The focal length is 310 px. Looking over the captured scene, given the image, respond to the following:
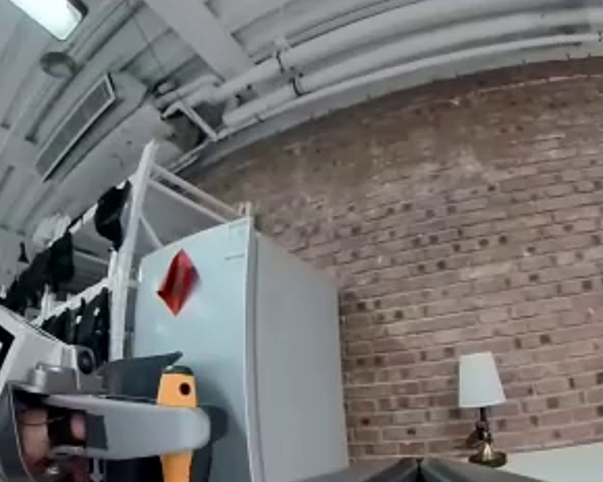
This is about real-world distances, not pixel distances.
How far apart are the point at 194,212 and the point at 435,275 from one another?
3.872 ft

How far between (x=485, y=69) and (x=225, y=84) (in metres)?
1.416

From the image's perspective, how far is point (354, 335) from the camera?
4.216ft

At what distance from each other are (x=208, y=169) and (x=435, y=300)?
1885mm

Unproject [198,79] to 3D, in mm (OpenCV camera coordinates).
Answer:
(-678, -997, 1987)

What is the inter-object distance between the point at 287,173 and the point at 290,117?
0.451m

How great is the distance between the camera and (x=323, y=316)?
3.854 ft

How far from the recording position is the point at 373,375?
1.174 meters

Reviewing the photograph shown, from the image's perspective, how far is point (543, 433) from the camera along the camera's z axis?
0.720m

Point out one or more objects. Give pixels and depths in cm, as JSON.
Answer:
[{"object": "screwdriver", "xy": [177, 478], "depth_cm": 18.2}]

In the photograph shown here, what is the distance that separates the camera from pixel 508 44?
4.015ft

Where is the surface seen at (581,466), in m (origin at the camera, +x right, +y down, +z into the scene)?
(0.746, 0.637, 0.484)

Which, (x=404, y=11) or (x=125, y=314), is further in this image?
(x=404, y=11)

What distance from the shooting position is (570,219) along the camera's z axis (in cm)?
93.6

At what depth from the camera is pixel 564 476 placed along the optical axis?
465mm

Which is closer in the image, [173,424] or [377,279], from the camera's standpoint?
[173,424]

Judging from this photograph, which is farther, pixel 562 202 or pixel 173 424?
pixel 562 202

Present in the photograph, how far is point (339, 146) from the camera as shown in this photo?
68.65 inches
